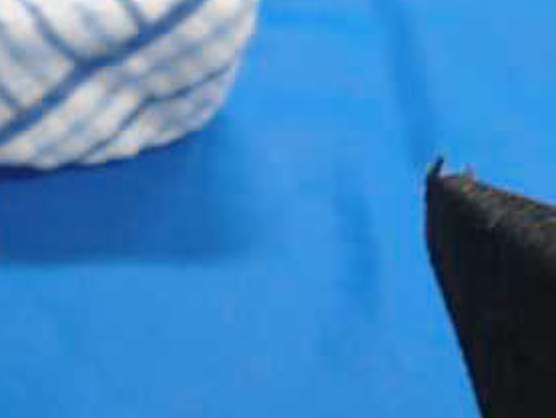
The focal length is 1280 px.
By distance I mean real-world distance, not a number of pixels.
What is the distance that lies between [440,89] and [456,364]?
0.133 m

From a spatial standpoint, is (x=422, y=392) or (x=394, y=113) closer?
(x=422, y=392)

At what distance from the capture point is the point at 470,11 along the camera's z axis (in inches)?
21.07

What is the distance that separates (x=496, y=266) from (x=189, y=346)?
0.269 meters

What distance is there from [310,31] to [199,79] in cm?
8.8

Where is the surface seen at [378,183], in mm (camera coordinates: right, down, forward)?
(35, -9, 451)

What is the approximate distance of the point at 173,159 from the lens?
1.496 feet

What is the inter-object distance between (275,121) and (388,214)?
0.060 metres

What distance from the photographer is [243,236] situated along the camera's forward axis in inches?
16.93

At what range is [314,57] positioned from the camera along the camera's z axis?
503mm

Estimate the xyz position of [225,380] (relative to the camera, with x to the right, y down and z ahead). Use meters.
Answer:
(-0.016, 0.052, 0.388)

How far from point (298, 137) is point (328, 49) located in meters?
0.056

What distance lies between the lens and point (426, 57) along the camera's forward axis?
50.7 cm

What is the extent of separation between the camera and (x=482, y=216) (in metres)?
0.139

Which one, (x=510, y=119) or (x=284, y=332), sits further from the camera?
(x=510, y=119)

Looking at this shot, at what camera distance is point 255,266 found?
16.58 inches

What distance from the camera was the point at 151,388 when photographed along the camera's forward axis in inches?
15.12

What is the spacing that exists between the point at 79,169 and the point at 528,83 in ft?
0.581

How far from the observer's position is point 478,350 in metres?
0.146

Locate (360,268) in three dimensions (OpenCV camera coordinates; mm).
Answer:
(27, 19, 423)
